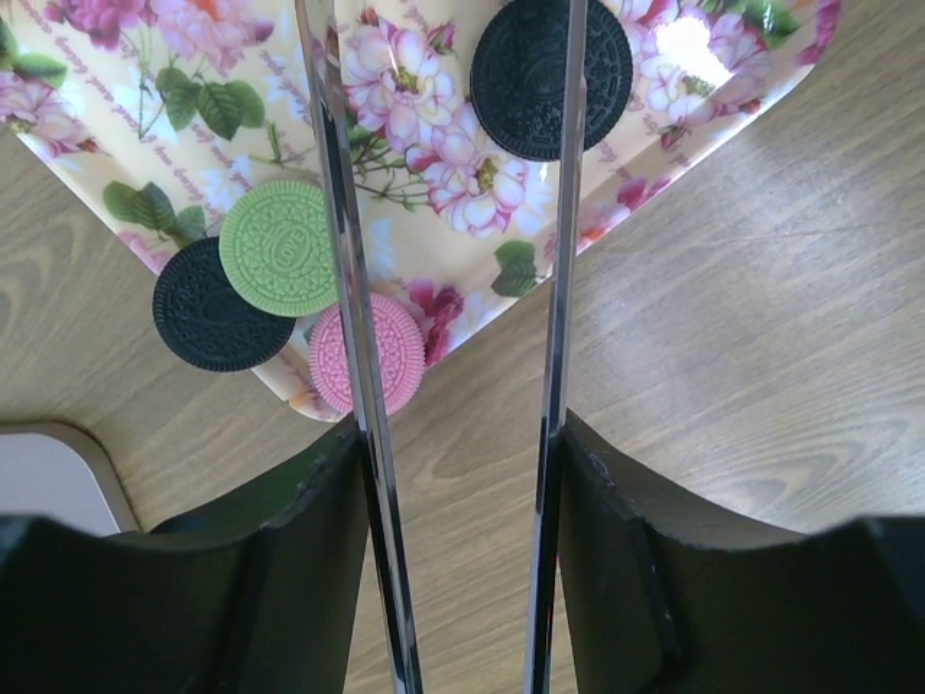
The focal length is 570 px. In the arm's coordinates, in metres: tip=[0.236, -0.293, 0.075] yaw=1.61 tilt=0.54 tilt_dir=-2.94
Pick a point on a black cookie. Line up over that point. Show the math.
Black cookie: pixel (204, 321)
Going straight down, the gripper lands at: (480, 338)
Error right in the picture ≈ -0.091 m
Error up in the picture ≈ 0.014 m
Picture right, in the arm's axes = (cos(yaw), sin(yaw)) = (cos(1.61), sin(1.61)) = (-0.039, 0.999)
Picture up, in the arm's axes = (-sin(yaw), cos(yaw)) = (-0.999, -0.039)
Move = error right · picture right + error up · picture up = -0.091 · (-0.039, 0.999) + 0.014 · (-0.999, -0.039) = (-0.010, -0.091) m
Target = tip + move = (0.236, -0.293) + (-0.010, -0.091) = (0.226, -0.384) m
Distance to move = √((-0.010)² + (-0.091)²) = 0.092 m
Lined up before the move (within 0.02 m)? 0.092 ≥ 0.02, so no
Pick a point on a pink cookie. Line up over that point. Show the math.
Pink cookie: pixel (399, 343)
Going straight down, the gripper lands at: (480, 338)
Error right in the picture ≈ -0.026 m
Error up in the picture ≈ 0.004 m
Picture right, in the arm's axes = (cos(yaw), sin(yaw)) = (cos(1.61), sin(1.61)) = (-0.039, 0.999)
Picture up, in the arm's axes = (-sin(yaw), cos(yaw)) = (-0.999, -0.039)
Move = error right · picture right + error up · picture up = -0.026 · (-0.039, 0.999) + 0.004 · (-0.999, -0.039) = (-0.003, -0.026) m
Target = tip + move = (0.236, -0.293) + (-0.003, -0.026) = (0.233, -0.319) m
Distance to move = √((-0.003)² + (-0.026)²) = 0.026 m
Lined up before the move (within 0.02 m)? 0.026 ≥ 0.02, so no
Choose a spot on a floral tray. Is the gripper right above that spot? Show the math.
Floral tray: pixel (162, 107)
Going straight down, the gripper lands at: (480, 338)
Error right in the picture ≈ -0.106 m
Error up in the picture ≈ 0.081 m
Picture right, in the arm's axes = (cos(yaw), sin(yaw)) = (cos(1.61), sin(1.61)) = (-0.039, 0.999)
Picture up, in the arm's axes = (-sin(yaw), cos(yaw)) = (-0.999, -0.039)
Move = error right · picture right + error up · picture up = -0.106 · (-0.039, 0.999) + 0.081 · (-0.999, -0.039) = (-0.077, -0.109) m
Target = tip + move = (0.236, -0.293) + (-0.077, -0.109) = (0.159, -0.402) m
Distance to move = √((-0.077)² + (-0.109)²) = 0.133 m
Lined up (within 0.02 m)? 0.133 ≥ 0.02, so no
